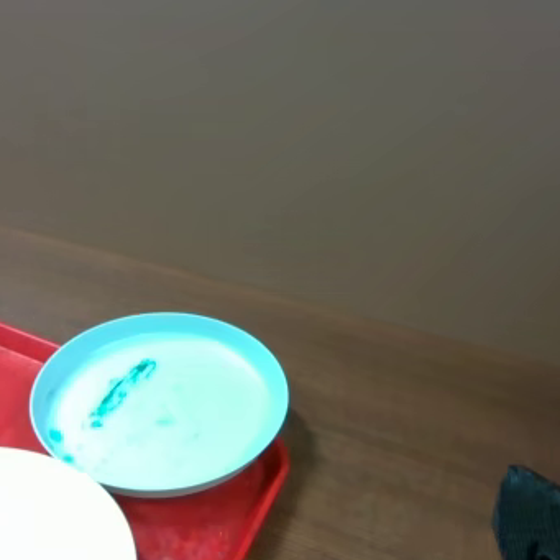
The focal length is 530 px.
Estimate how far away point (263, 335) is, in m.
0.558
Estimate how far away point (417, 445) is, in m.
0.423
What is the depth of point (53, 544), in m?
0.294
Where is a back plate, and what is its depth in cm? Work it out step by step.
Pixel: (165, 399)
Edge pixels: (30, 404), (288, 404)
Apparent size = 288 - 30 = 258 px
Physical size ≈ 18.4 cm
Distance = focal length × physical size / apparent size = 530 × 18.4 / 258 = 37.8 cm
